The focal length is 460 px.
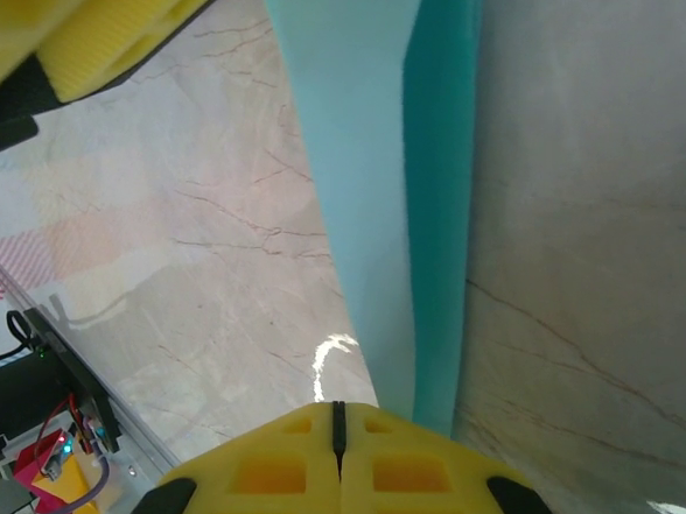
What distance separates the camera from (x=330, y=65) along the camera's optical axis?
0.075 meters

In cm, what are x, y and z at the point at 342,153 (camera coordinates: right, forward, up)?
(0.0, 8.0, 1.8)

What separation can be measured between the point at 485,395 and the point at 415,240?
0.104ft

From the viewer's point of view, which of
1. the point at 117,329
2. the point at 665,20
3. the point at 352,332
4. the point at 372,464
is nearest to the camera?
the point at 665,20

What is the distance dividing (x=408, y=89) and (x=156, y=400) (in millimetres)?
238

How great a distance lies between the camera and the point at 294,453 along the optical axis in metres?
0.070

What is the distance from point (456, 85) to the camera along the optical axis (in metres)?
0.063

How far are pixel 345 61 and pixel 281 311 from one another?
0.226ft

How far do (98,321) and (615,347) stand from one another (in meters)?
0.288

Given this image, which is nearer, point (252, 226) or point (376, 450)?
point (376, 450)

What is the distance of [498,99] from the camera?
6.1cm

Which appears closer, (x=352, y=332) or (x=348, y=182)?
(x=348, y=182)

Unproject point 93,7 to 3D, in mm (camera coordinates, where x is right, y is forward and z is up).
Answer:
(-35, 63, 35)

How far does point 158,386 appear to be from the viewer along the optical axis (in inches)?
9.32

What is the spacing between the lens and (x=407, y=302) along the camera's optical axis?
0.267ft

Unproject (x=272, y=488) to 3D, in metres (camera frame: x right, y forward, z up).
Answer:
(-0.011, 0.071, -0.036)

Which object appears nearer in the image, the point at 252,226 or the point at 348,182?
the point at 348,182

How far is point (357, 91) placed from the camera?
73 millimetres

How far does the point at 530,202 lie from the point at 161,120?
4.17 inches

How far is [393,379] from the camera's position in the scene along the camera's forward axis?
0.091 m

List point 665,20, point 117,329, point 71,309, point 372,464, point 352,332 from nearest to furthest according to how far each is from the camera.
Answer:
point 665,20 < point 372,464 < point 352,332 < point 117,329 < point 71,309

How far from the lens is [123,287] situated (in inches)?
8.48
